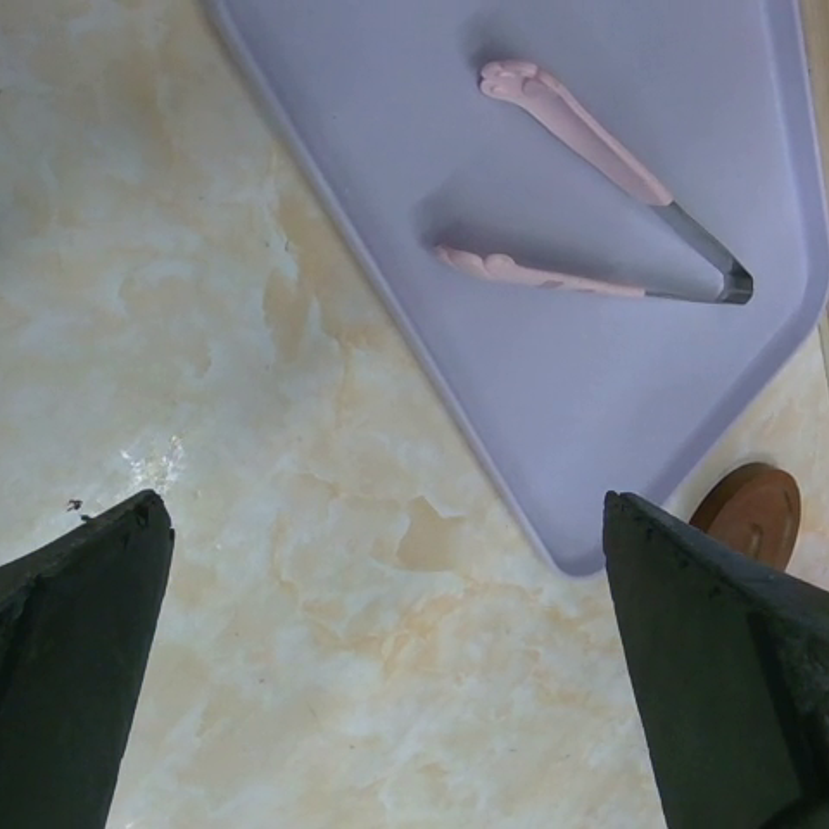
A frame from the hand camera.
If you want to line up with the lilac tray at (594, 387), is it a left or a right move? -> My answer: right.
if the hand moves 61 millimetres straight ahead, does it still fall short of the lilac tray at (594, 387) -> yes
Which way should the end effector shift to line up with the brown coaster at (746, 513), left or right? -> Right, as far as I can tell.
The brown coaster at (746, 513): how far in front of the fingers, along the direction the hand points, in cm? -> Approx. 14.4 centimetres.
